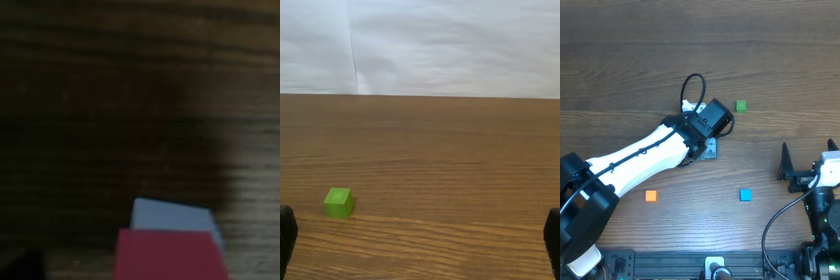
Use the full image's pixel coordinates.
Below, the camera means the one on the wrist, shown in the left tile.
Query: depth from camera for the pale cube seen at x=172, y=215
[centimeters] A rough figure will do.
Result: 12 cm.
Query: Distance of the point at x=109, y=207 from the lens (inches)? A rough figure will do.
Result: 5 in.
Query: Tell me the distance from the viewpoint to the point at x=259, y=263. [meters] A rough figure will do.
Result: 0.13 m.
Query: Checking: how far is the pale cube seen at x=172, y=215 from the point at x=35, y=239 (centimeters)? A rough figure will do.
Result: 5 cm.
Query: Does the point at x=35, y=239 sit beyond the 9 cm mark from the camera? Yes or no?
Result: Yes.
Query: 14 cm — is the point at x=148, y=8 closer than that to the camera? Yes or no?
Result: Yes.
